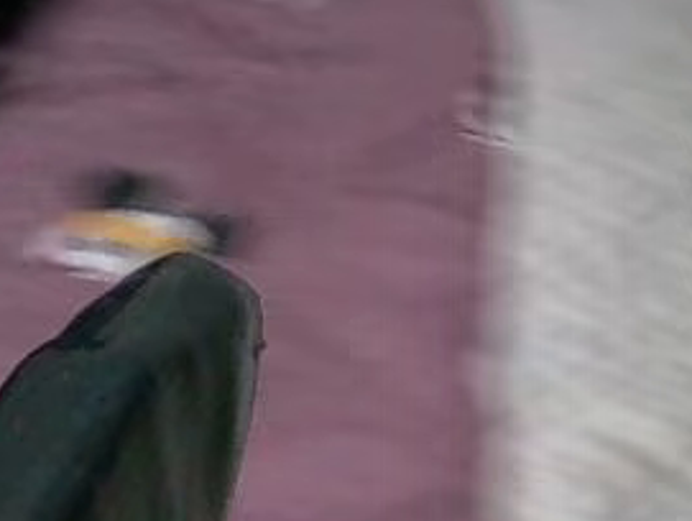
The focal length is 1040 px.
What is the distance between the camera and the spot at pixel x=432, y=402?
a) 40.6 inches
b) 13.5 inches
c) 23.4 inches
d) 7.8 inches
c
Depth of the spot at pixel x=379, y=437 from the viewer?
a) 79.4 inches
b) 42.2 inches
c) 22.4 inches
c
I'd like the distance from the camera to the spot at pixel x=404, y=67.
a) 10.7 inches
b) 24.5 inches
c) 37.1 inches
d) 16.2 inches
c
